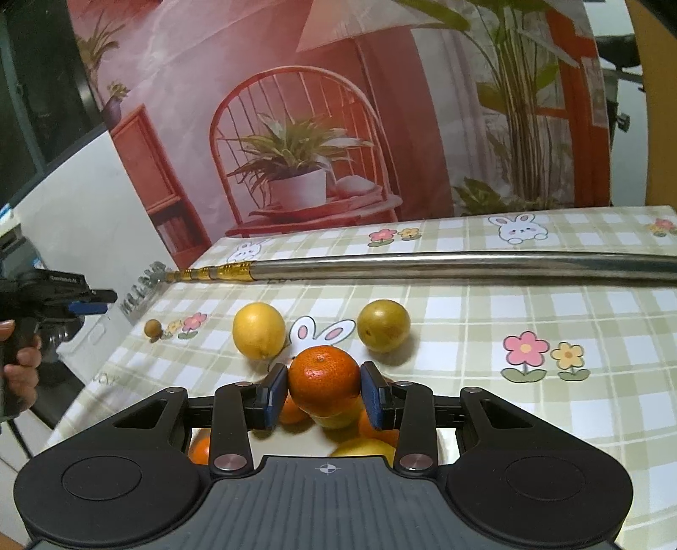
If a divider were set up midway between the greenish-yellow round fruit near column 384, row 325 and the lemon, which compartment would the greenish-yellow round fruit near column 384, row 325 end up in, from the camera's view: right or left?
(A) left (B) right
B
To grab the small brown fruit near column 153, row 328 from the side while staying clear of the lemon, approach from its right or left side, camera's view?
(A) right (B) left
B
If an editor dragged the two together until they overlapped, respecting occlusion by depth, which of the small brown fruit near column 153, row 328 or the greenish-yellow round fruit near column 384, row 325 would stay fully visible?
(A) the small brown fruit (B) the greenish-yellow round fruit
B
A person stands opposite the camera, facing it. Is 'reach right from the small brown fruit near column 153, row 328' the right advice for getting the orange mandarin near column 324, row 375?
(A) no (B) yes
A
